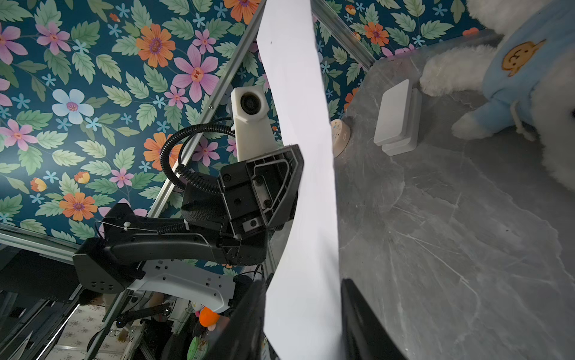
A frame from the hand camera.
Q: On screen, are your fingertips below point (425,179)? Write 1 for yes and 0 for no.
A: 1
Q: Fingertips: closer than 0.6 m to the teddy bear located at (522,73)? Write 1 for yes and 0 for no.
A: 1
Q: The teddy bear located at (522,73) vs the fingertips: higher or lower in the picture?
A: higher
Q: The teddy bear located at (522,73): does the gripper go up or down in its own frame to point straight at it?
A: up
